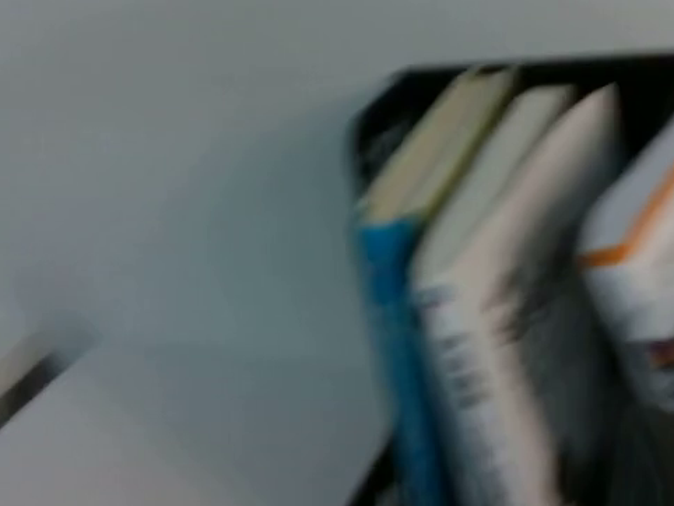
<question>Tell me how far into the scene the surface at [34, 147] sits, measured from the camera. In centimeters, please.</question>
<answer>66.2 cm</answer>
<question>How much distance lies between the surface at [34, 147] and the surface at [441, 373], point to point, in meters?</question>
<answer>0.441 m</answer>
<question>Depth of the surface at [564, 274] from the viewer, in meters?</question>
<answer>0.380 m</answer>
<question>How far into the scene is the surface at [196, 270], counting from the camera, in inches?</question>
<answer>26.6 in</answer>
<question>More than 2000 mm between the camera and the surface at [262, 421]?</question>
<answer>no</answer>
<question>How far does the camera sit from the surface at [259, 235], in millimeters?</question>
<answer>628 mm</answer>
